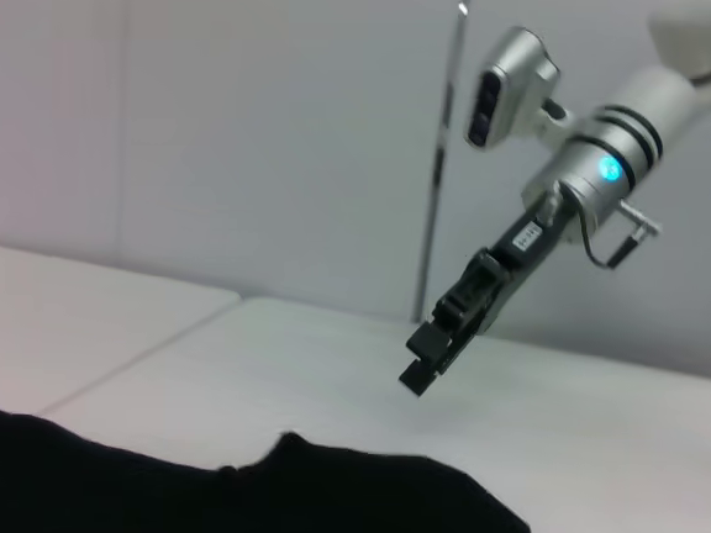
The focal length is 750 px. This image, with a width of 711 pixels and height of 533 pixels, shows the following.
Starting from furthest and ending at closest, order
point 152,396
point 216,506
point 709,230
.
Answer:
point 709,230 → point 152,396 → point 216,506

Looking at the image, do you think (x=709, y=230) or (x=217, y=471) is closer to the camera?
(x=217, y=471)

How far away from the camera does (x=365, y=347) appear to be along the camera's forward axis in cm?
71.7

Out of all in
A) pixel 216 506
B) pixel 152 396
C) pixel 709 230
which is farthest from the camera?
pixel 709 230

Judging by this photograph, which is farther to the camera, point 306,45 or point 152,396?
point 306,45

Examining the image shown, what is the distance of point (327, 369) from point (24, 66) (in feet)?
1.688

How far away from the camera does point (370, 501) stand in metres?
0.434

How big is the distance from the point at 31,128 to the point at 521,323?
593mm

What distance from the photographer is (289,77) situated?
77.5cm

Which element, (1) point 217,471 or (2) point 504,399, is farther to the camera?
(2) point 504,399

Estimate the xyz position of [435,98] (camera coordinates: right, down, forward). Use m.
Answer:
(0.079, -0.167, 0.741)

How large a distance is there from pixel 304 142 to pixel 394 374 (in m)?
0.273

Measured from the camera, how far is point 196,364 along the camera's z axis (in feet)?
2.088

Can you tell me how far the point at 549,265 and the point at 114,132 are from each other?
0.495 m

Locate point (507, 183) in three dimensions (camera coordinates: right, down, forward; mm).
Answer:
(151, -83, 743)

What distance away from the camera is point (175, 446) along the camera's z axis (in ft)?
1.646

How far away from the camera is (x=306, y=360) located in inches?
26.26

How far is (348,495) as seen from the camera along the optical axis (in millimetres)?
438

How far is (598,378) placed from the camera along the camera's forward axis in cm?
70.2

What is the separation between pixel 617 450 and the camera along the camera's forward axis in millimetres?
559

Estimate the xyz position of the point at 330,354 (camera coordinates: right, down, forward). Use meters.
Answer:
(-0.023, 0.081, 0.690)

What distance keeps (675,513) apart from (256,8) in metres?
0.594

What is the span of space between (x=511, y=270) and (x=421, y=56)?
0.338 meters
